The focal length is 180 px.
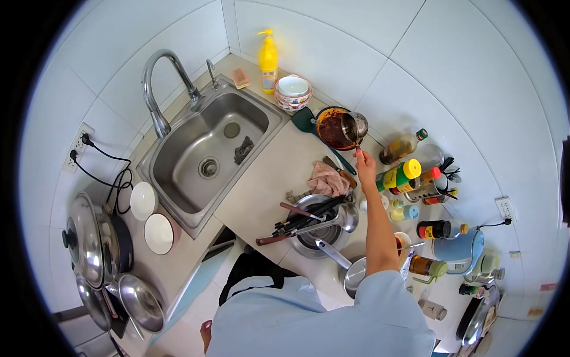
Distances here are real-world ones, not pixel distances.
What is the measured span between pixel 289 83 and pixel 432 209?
2.727ft

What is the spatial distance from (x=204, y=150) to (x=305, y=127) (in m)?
0.52

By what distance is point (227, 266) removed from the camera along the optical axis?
1102mm

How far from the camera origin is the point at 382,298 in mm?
213

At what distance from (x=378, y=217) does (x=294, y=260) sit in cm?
30.6

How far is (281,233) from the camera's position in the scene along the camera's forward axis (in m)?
0.54

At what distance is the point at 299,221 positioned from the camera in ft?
1.90

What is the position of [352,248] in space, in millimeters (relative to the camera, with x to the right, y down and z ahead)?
(190, 233, 596)

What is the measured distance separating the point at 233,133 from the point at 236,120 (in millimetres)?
69

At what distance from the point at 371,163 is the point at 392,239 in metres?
0.22

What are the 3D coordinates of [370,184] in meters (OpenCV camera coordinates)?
(0.190, 0.006, 0.458)

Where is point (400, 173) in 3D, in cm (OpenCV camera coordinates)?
(30.3, -2.6, 48.4)

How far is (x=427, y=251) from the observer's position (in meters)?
0.65

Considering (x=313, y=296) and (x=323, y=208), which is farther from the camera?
(x=323, y=208)

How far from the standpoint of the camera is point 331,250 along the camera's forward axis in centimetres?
50.9

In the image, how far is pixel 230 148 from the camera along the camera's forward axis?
834 millimetres

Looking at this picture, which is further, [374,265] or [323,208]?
[323,208]

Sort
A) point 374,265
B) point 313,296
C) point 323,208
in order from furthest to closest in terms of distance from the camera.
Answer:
point 323,208 → point 313,296 → point 374,265

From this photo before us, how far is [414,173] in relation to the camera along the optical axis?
444 mm

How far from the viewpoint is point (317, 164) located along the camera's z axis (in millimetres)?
632

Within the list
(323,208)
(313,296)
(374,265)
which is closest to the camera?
(374,265)

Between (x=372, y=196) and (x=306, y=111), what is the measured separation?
1.309ft
